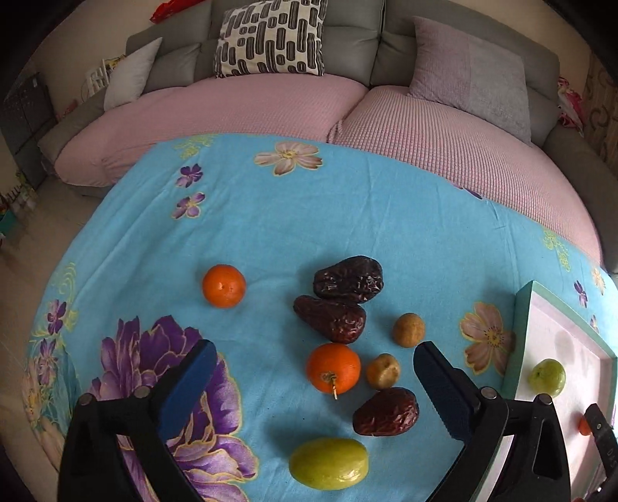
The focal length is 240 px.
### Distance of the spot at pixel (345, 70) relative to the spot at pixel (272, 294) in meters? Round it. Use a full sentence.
The distance from the spot at pixel (272, 294) to the spot at pixel (345, 70) is 0.84 m.

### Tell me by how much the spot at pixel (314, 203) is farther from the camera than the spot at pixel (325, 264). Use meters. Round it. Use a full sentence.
Behind the spot at pixel (325, 264), at a greater camera distance, sits the spot at pixel (314, 203), by 0.03 m.

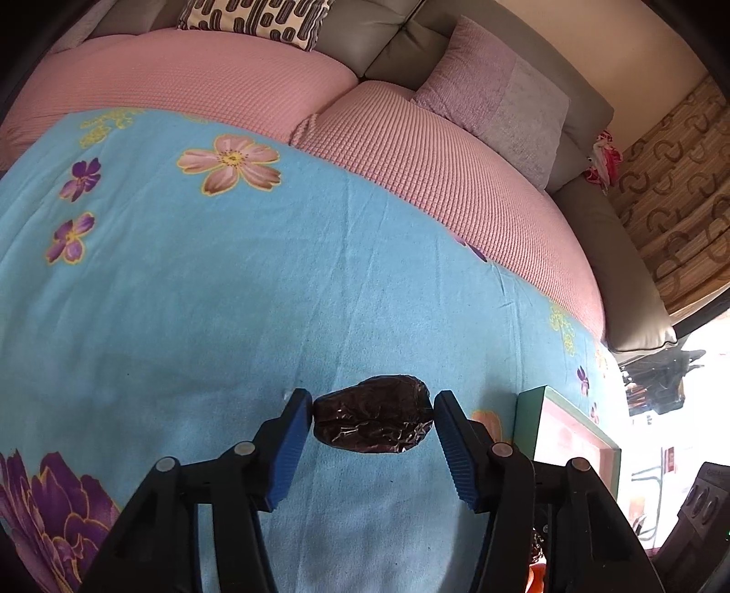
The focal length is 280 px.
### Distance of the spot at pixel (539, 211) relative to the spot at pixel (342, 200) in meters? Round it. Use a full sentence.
The distance from the spot at pixel (342, 200) to the spot at pixel (539, 211) is 0.48 m.

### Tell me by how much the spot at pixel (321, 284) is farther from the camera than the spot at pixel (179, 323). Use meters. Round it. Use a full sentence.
Behind the spot at pixel (179, 323), at a greater camera distance, sits the spot at pixel (321, 284), by 0.05 m.

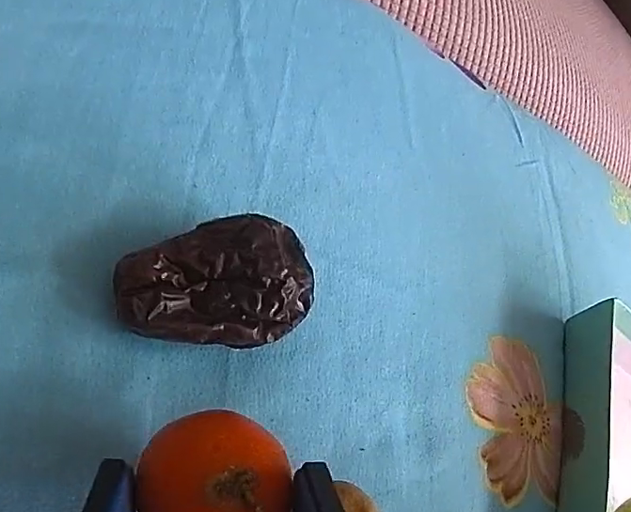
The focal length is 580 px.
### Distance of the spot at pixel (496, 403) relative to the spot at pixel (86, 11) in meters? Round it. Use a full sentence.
The distance from the spot at pixel (86, 11) to the spot at pixel (496, 403) is 0.22 m.

